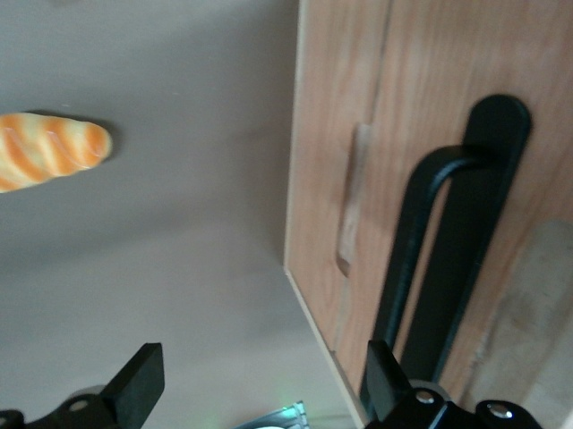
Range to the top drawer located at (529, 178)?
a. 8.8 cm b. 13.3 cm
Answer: b.
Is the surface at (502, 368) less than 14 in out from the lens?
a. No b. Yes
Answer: b.
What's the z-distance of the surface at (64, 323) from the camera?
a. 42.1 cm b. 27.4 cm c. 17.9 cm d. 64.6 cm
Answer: a.
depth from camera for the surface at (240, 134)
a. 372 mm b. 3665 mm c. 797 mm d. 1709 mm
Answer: a.
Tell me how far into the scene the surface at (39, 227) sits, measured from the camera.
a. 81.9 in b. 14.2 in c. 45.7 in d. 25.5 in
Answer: b.
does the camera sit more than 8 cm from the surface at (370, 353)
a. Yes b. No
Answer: a.
